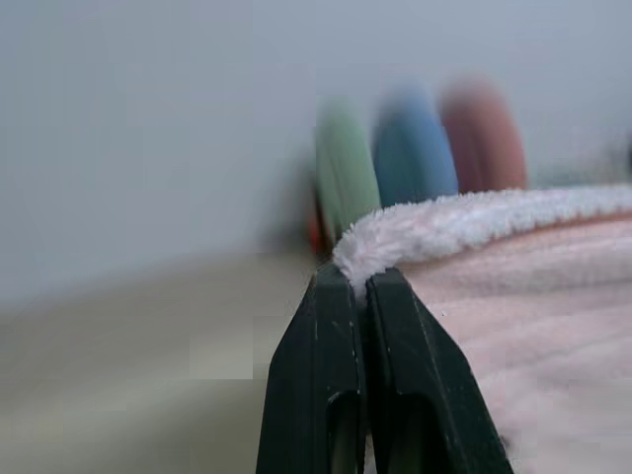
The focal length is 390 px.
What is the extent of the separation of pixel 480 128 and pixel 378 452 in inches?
15.93

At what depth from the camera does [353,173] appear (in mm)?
379

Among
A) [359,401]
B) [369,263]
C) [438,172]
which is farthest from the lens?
[438,172]

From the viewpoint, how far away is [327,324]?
70mm

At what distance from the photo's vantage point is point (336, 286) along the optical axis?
7.9 centimetres

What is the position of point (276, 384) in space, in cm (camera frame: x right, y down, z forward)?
(-0.6, 2.3, 6.1)

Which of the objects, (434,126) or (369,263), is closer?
(369,263)

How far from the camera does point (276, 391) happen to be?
2.38 inches

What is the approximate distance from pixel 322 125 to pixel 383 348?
383mm

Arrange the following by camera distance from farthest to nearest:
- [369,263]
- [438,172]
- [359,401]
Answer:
[438,172], [369,263], [359,401]

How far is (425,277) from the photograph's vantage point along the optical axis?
0.323ft

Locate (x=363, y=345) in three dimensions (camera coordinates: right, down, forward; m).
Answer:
(0.009, 0.021, 0.074)

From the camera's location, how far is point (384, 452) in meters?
0.065

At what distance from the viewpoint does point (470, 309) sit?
105 millimetres

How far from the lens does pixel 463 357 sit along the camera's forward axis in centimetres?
6.5

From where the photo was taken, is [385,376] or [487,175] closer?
[385,376]

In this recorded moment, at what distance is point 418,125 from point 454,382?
366mm

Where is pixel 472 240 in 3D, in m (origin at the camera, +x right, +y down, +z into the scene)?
(0.038, 0.001, 0.094)

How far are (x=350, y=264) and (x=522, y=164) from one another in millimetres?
384

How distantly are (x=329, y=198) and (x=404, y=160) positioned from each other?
8.8cm

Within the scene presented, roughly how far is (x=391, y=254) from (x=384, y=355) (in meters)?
0.033

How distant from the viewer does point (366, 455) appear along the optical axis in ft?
0.219
